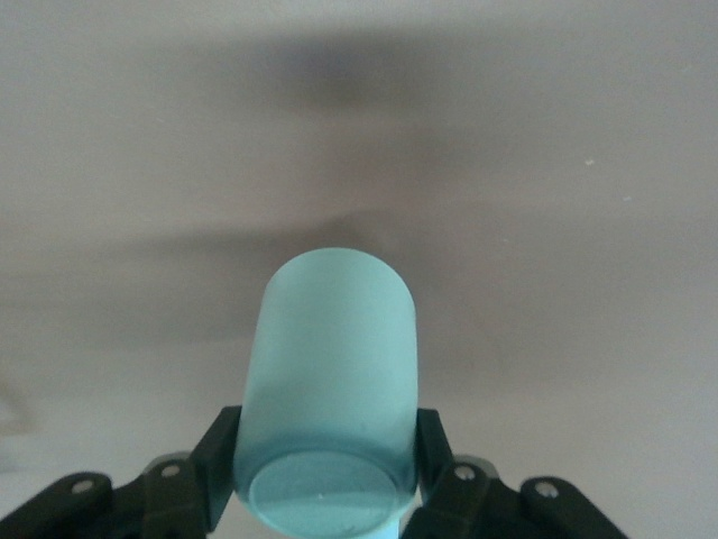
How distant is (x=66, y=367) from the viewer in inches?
11.74

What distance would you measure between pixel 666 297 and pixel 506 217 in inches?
4.76

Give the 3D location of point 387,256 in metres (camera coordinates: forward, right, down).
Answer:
(0.251, 0.015, -0.008)

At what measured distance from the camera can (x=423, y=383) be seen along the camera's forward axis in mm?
305

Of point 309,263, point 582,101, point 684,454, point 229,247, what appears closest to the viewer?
point 309,263

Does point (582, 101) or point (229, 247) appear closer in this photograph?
point (582, 101)

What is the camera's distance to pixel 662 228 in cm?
24.1

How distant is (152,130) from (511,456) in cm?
34.1

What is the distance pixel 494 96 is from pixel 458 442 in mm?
256

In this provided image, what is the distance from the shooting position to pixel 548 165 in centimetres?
22.3

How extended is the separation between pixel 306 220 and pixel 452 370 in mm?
145

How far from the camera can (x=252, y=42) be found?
194 mm

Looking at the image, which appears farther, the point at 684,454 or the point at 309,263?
the point at 684,454

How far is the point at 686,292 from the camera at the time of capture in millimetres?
264

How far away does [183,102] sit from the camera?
20.7 centimetres

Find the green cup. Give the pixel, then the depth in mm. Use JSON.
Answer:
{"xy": [332, 393], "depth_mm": 129}

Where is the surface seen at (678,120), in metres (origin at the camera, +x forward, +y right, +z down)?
(0.211, 0.155, -0.074)

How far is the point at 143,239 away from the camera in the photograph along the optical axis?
246mm
